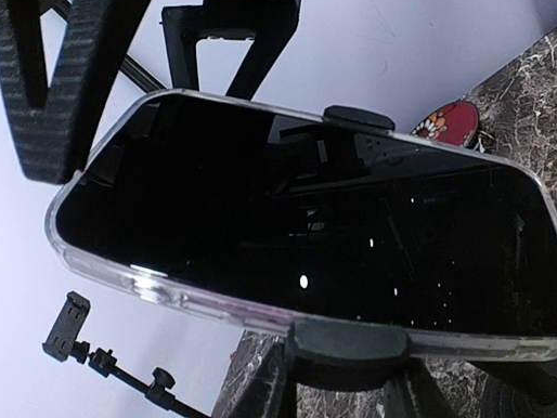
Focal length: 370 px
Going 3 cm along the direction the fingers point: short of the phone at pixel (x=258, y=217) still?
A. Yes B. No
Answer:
B.
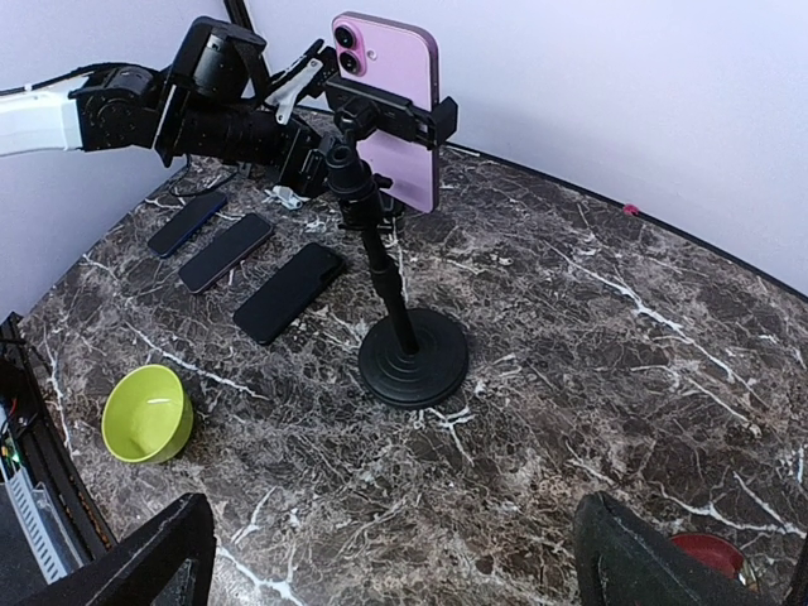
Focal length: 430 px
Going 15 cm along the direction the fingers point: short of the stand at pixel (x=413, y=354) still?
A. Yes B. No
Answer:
A.
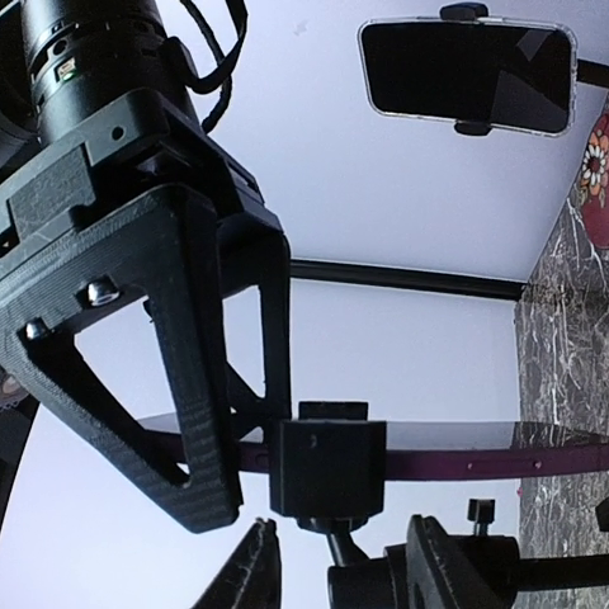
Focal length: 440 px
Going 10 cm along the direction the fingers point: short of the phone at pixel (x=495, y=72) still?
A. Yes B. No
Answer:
A.
